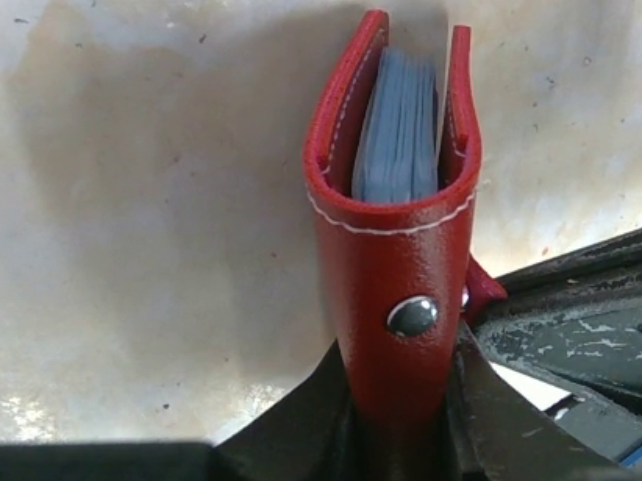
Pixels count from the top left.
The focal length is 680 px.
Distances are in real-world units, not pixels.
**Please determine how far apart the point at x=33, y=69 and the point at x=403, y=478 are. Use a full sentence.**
The vector from the point at x=33, y=69 to the point at x=403, y=478 has a length of 0.09 m.

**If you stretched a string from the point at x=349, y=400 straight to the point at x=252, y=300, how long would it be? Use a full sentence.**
The 3D distance between the point at x=349, y=400 and the point at x=252, y=300 comes to 0.05 m.

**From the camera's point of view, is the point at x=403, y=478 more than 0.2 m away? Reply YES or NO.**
NO

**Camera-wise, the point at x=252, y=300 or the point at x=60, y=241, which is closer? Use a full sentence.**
Of the point at x=60, y=241 and the point at x=252, y=300, the one nearer the lens is the point at x=60, y=241.

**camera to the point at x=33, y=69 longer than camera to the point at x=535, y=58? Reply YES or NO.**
NO

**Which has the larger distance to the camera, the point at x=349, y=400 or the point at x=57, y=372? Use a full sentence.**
In this photo, of the point at x=349, y=400 and the point at x=57, y=372, the more distant one is the point at x=57, y=372.

